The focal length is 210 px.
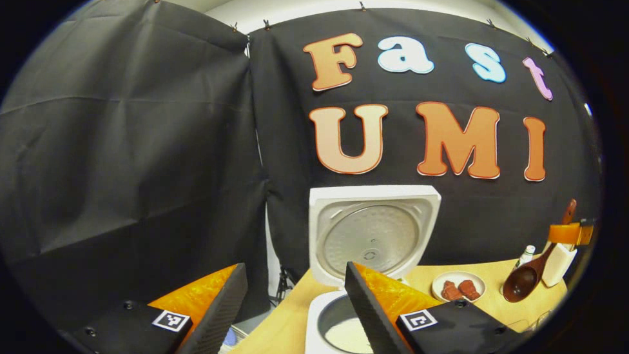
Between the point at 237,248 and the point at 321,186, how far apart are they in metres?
0.507

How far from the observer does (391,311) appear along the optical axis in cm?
7.7

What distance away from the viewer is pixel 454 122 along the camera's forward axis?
2.033 ft

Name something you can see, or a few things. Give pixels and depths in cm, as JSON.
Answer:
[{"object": "open rice cooker", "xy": [361, 252], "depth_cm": 37.2}]

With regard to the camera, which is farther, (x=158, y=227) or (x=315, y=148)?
(x=315, y=148)

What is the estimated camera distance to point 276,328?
0.409 meters

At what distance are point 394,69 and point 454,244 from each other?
32.95 inches

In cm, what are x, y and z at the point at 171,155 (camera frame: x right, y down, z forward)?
(-44.5, -8.2, 53.2)

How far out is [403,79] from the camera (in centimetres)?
68.9

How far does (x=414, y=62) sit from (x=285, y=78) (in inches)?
25.15

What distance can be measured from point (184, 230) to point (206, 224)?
4.20 inches

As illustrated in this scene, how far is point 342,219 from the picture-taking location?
343mm

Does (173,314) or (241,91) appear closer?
(173,314)

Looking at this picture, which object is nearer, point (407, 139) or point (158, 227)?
point (158, 227)

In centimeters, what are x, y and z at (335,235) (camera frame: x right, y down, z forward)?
(3.9, 11.8, 35.6)

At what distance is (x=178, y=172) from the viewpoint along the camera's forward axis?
56.1 centimetres

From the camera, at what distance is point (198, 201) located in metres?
0.644

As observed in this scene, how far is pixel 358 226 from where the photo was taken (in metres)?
0.349
